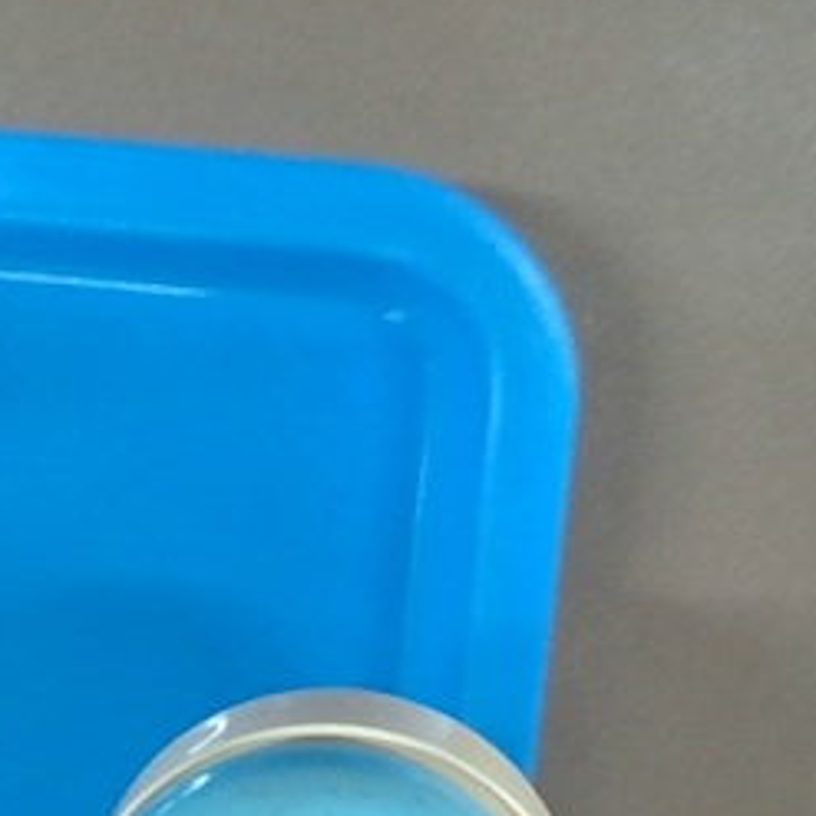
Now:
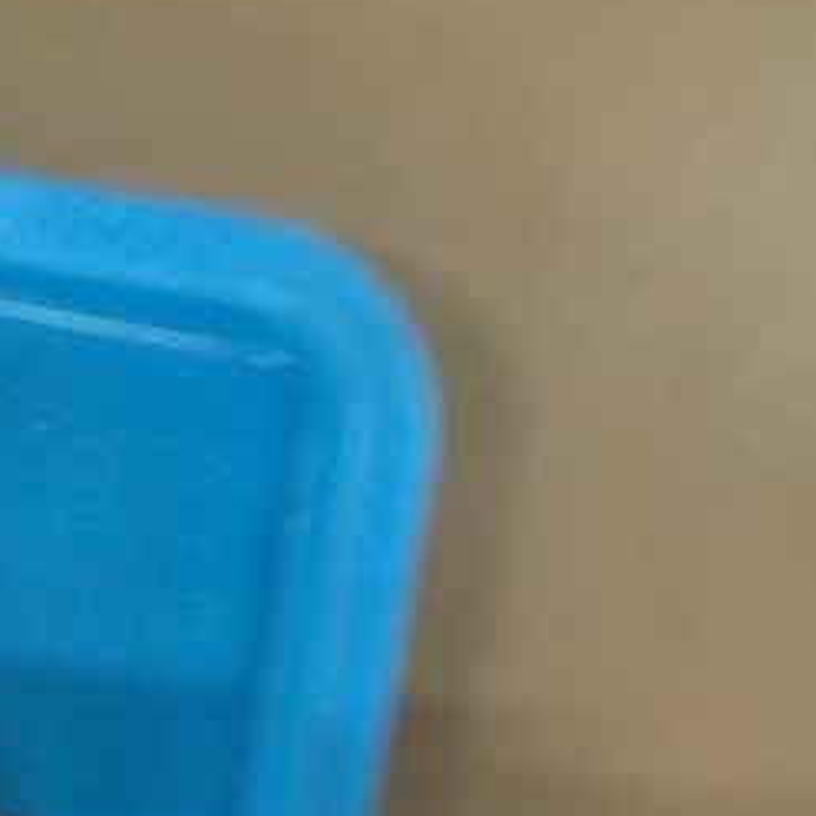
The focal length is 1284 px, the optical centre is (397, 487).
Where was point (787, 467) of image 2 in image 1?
out of view
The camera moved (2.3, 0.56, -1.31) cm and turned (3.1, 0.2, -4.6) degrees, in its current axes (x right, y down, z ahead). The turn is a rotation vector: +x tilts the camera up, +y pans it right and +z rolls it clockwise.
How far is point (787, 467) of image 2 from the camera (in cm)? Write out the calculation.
Same point in image 1: out of view, so can't triangulate
Depth by eye ≈ 24.5 cm
